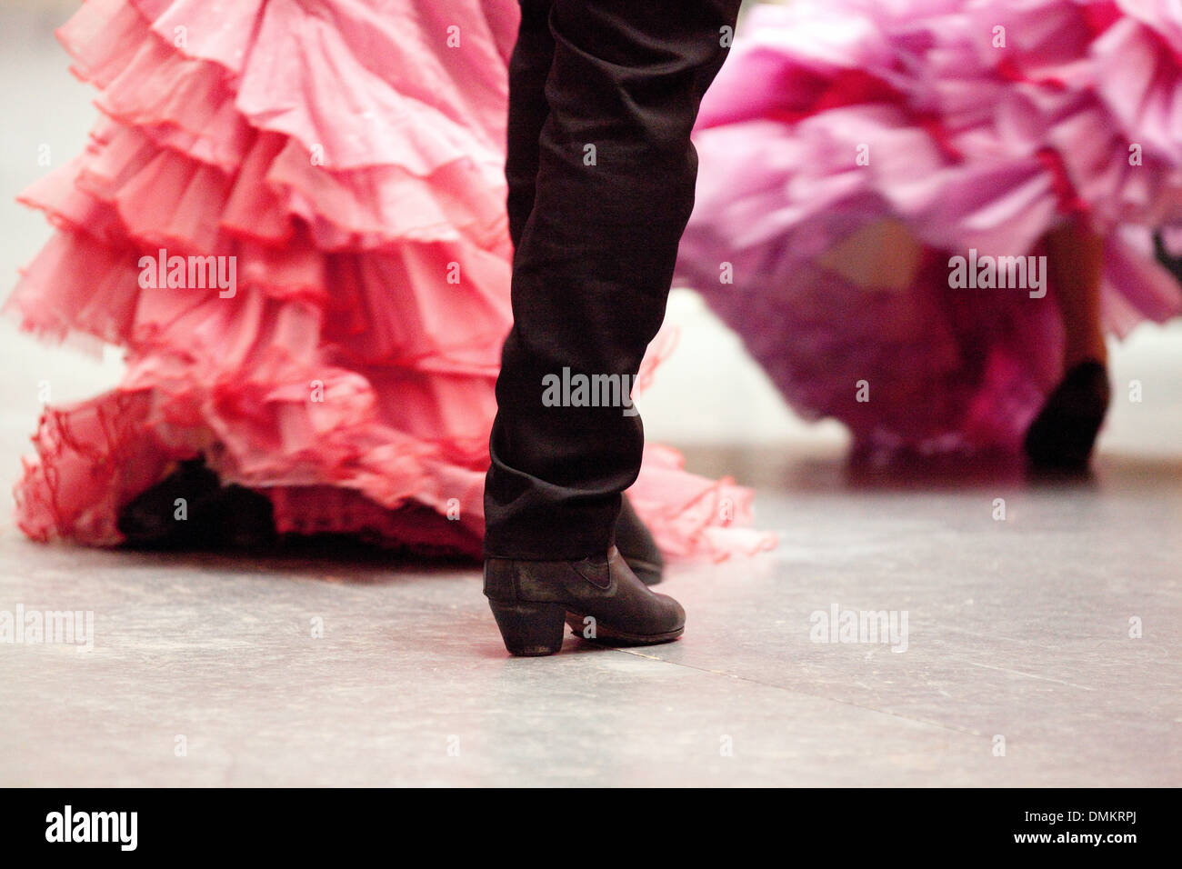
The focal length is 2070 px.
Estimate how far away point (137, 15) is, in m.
3.136
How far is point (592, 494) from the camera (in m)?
2.376
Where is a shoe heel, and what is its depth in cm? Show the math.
Position in the image: (531, 627)
Opposite edges: (493, 614), (562, 634)
Size in the image = sqrt((562 - 493)**2 + (634 - 614)**2) = 72 px
Real size ~ 8.4 cm
Distance = focal length * real size / size in the image = 2070 * 8.4 / 72 = 241.5 cm
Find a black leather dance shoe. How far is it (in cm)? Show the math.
Position in the image: (577, 603)
Opposite edges: (485, 594), (684, 613)
Size in the image = sqrt((684 - 485)**2 + (613 - 594)**2) = 200 px
Real size ~ 23.5 cm
Distance = focal length * real size / size in the image = 2070 * 23.5 / 200 = 243.2 cm
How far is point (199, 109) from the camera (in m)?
3.065
